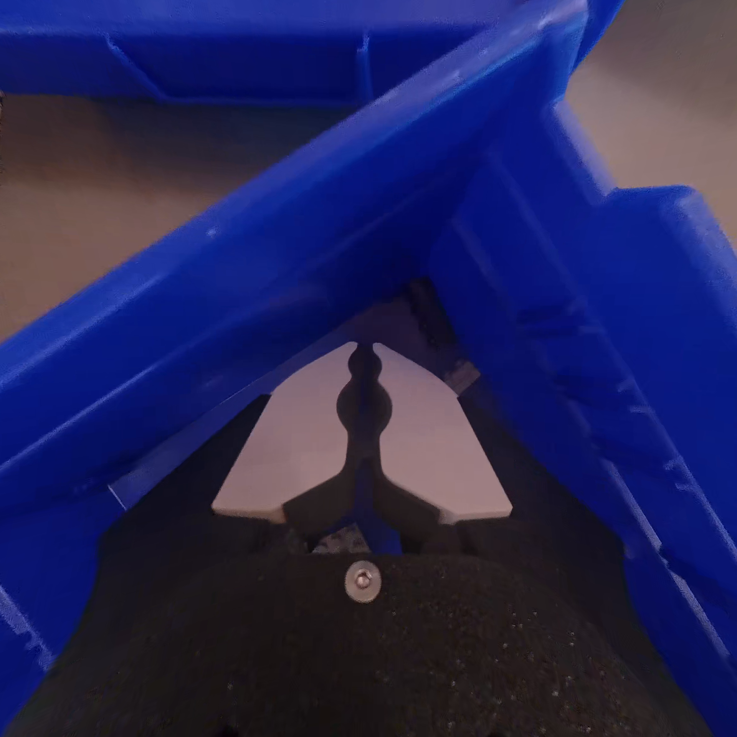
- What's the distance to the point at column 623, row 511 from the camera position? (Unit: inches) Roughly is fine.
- 4 in
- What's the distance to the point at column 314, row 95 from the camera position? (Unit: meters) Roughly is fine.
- 0.11 m
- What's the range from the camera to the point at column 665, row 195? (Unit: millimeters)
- 47 mm
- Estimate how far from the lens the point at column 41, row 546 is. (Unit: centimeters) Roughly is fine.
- 11 cm
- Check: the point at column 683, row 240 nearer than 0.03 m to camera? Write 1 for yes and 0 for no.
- 0
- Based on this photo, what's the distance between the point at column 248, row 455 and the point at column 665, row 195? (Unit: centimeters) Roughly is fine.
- 9 cm
